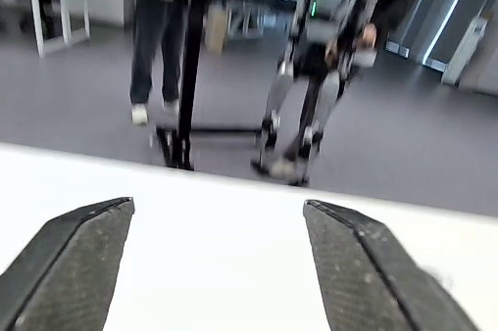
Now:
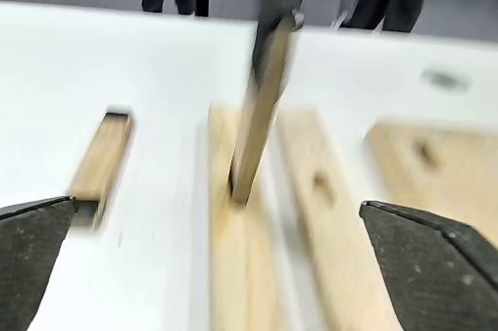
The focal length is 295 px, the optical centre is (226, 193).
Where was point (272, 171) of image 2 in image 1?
out of view
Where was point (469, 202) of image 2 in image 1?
out of view
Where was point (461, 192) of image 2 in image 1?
out of view
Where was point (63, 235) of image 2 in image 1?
on the gripper
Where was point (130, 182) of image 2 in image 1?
out of view
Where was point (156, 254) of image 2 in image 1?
out of view
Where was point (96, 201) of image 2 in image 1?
out of view
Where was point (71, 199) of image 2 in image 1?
on the gripper
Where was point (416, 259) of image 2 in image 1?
on the gripper
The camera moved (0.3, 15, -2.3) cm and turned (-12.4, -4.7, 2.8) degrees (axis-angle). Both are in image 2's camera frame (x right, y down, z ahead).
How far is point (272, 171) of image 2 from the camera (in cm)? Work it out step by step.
In image 1: out of view, so can't triangulate
Estimated depth ≈ 24.8 cm
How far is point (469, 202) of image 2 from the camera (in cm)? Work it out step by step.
In image 1: out of view, so can't triangulate
Estimated depth ≈ 20.5 cm
